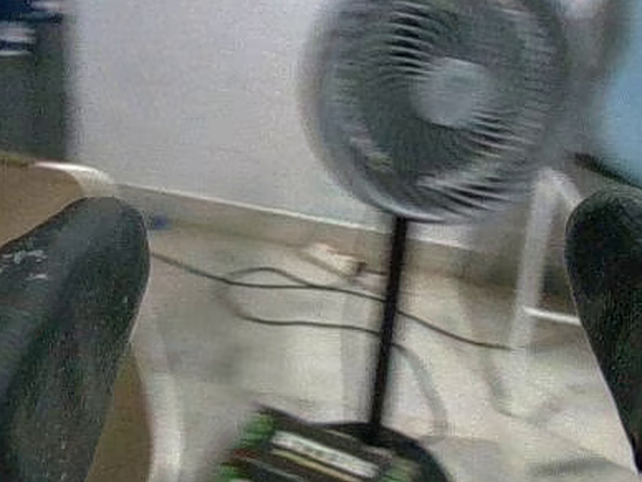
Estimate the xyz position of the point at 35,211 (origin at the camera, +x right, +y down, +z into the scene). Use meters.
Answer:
(-0.124, -0.013, 0.290)

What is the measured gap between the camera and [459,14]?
580 millimetres

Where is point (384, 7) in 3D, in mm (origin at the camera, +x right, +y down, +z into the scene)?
(55, -202, 571)

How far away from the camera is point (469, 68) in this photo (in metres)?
0.588

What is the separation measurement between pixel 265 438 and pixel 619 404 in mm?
848

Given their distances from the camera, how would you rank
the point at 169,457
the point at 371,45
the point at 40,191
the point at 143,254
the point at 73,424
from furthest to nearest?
the point at 371,45 > the point at 169,457 > the point at 40,191 > the point at 143,254 > the point at 73,424

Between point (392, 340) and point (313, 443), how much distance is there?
17.2cm

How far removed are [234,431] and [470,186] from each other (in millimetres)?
616

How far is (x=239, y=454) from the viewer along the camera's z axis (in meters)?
0.874

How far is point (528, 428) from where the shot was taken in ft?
3.812

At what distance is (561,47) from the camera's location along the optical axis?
0.592m

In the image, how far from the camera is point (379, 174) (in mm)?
622

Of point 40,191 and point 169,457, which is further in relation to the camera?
point 169,457

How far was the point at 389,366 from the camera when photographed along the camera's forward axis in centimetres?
87.0

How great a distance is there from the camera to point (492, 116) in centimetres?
60.8

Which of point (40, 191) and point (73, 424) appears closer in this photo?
point (73, 424)

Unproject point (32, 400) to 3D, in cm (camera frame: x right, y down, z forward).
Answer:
(-2.7, 1.5, 6.4)

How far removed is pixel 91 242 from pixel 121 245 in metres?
0.010

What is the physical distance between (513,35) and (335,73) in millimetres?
164

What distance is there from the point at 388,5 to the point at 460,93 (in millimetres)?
101

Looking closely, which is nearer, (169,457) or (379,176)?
(169,457)

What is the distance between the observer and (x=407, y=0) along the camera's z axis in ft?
1.874

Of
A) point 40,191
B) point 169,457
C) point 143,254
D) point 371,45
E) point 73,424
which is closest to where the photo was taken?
point 73,424
